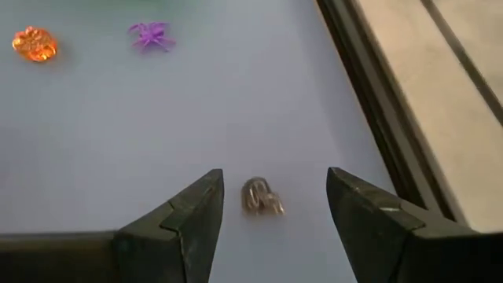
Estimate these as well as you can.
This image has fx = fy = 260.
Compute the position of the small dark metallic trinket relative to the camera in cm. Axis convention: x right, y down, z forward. (0.7, 3.4, 15.4)
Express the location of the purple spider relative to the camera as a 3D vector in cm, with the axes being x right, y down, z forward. (-7.5, -8.1, 19.5)
